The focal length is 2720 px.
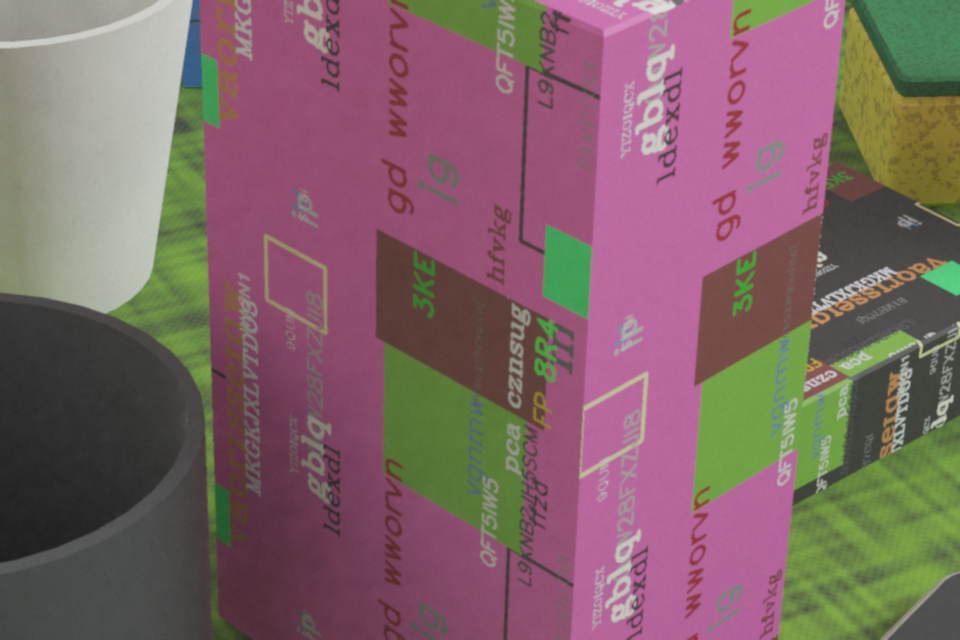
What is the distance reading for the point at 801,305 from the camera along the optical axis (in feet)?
1.633

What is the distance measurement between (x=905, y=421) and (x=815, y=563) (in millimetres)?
52

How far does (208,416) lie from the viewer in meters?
0.633

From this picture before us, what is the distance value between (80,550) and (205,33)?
0.344 feet

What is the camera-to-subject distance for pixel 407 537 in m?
0.509

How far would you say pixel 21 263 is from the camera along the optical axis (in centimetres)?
64.9

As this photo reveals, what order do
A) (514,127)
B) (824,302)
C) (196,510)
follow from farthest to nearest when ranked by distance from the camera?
(824,302) > (196,510) > (514,127)

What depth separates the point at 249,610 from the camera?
0.558m

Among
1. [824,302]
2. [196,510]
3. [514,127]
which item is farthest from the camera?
[824,302]

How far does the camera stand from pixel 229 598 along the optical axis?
562 millimetres

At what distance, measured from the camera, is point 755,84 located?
0.458 metres

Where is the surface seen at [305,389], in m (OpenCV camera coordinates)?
(-0.033, 0.013, 0.515)

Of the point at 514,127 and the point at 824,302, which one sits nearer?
the point at 514,127

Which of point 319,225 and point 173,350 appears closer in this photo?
point 319,225

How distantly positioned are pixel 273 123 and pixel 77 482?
0.286 feet

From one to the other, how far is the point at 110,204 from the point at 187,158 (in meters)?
0.093

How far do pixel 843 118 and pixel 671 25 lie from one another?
345mm

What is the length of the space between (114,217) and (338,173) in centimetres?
18.1

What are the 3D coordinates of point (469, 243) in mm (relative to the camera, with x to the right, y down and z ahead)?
(-2, -13, 464)

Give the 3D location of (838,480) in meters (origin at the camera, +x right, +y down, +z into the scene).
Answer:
(0.081, 0.036, 0.615)

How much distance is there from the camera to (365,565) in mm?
522

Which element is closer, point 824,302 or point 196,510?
point 196,510

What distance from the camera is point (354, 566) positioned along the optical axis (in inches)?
20.67
